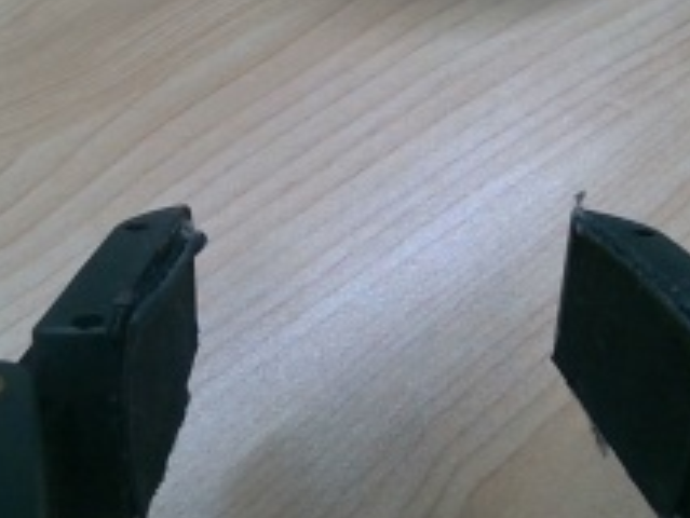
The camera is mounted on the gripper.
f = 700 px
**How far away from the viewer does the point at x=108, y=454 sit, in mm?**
It's roughly 71mm from the lens.

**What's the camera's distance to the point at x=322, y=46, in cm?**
Roughly 18.0cm from the viewpoint.

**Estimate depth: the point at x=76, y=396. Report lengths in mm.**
Its depth is about 69mm.

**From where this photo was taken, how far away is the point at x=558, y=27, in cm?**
18.4cm, roughly.

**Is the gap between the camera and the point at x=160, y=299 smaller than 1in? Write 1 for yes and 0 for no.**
0

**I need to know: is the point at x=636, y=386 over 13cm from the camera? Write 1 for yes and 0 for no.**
0

